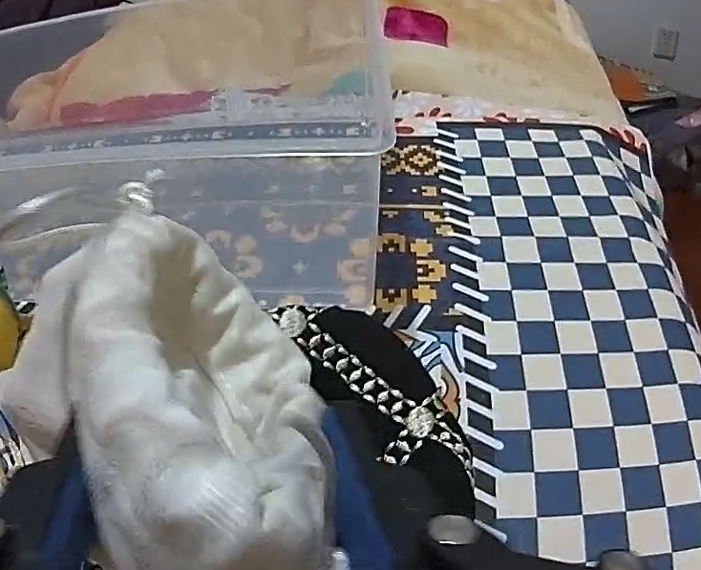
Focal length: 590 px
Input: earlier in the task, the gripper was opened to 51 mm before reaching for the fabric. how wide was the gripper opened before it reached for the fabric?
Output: it was opened to 51 mm.
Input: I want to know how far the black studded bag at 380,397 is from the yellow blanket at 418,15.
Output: 67.7 cm
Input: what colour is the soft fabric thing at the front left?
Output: it's white.
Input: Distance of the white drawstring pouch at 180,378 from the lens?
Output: 9.6 cm
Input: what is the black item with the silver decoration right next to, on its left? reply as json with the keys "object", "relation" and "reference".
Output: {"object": "black item with silver decoration", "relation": "next to", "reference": "white fabric item"}
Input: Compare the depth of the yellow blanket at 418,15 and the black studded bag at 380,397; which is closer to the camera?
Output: the black studded bag
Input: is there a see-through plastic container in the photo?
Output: yes, there's a clear plastic container in the photo.
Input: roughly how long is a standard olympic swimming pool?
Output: it's 50 metres long.
